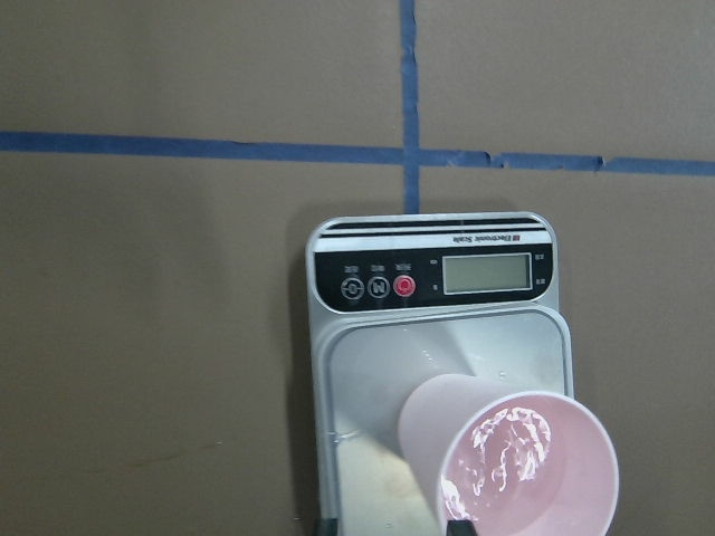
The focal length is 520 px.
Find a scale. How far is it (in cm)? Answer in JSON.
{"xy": [422, 296], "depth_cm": 28.9}
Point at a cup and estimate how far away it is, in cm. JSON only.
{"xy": [509, 460], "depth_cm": 26.3}
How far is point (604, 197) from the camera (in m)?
0.34
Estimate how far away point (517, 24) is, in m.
0.32
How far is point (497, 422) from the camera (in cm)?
26.3
